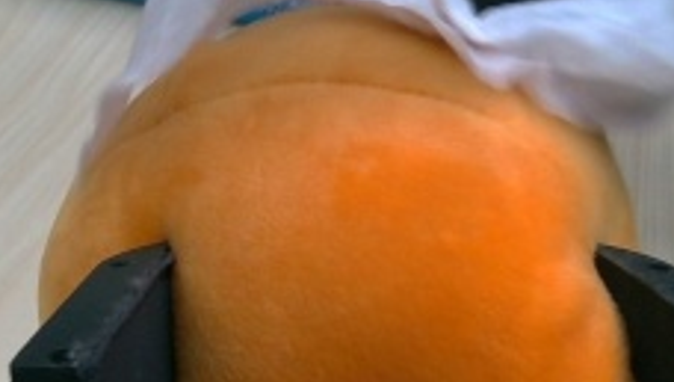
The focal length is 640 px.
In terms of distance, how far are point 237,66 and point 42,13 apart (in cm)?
26.4

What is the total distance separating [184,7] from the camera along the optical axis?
11.1cm

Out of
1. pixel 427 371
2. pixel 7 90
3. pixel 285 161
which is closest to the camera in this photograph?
pixel 427 371

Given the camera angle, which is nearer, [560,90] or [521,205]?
[521,205]

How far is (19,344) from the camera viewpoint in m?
0.189

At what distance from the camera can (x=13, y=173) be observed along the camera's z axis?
0.242 meters

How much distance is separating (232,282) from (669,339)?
0.053 m

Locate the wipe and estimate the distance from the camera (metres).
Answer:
(601, 48), 0.094 metres

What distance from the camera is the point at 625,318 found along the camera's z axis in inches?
3.25

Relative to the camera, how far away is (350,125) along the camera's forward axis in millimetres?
93

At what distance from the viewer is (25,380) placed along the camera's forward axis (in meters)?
0.060

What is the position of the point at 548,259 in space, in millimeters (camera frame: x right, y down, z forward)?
(24, 8, 74)

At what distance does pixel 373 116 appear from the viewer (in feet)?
0.305

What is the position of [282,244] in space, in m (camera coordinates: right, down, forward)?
(-0.008, 0.007, 0.088)

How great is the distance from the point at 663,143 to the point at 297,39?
22.9 cm

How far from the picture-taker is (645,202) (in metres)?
0.253

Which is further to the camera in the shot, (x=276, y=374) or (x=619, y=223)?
(x=619, y=223)

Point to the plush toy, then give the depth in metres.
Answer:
[362, 300], 0.074 metres
